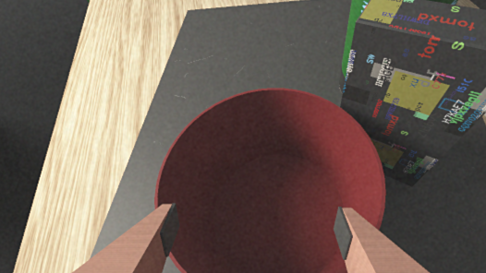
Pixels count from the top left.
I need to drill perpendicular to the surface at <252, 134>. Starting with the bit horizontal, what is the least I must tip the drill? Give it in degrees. 7°
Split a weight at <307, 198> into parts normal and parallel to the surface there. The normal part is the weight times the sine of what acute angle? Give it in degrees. 90°
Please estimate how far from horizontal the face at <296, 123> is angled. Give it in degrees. 84°
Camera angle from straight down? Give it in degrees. 34°
